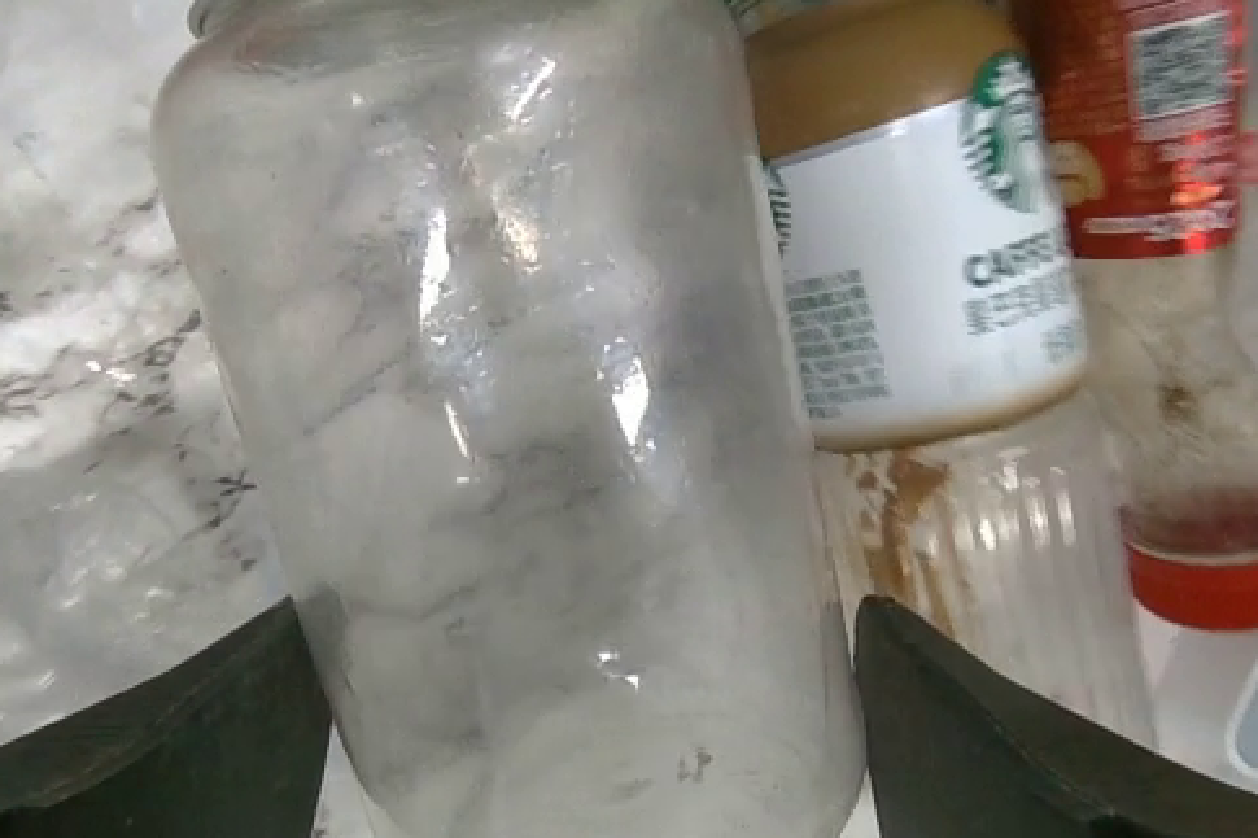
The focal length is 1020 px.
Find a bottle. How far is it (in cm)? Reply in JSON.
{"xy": [460, 167], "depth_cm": 9.8}
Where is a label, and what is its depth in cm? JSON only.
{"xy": [1129, 9], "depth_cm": 15.3}
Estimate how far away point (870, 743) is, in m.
0.136
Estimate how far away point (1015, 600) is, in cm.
17.2
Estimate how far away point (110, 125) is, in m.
0.168
